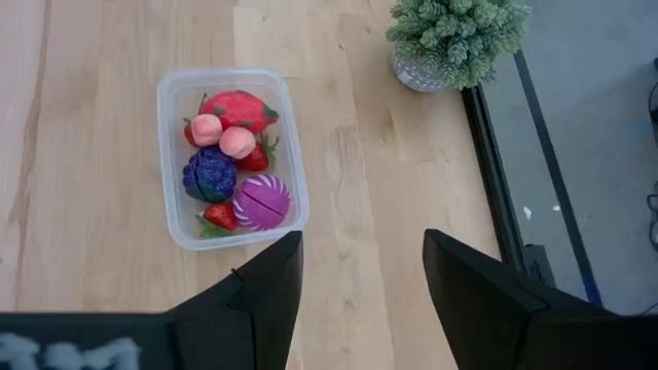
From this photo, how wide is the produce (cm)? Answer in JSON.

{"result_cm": 3.1}

